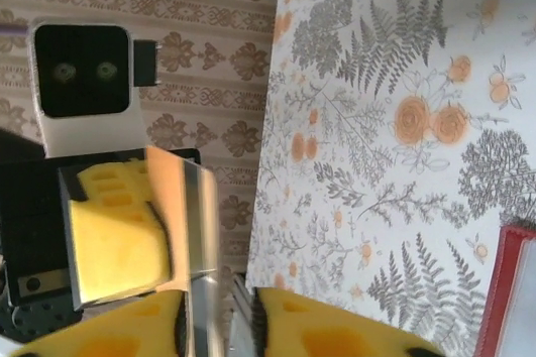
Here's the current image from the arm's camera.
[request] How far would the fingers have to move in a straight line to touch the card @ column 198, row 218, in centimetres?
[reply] The card @ column 198, row 218 is 2.1 cm away.
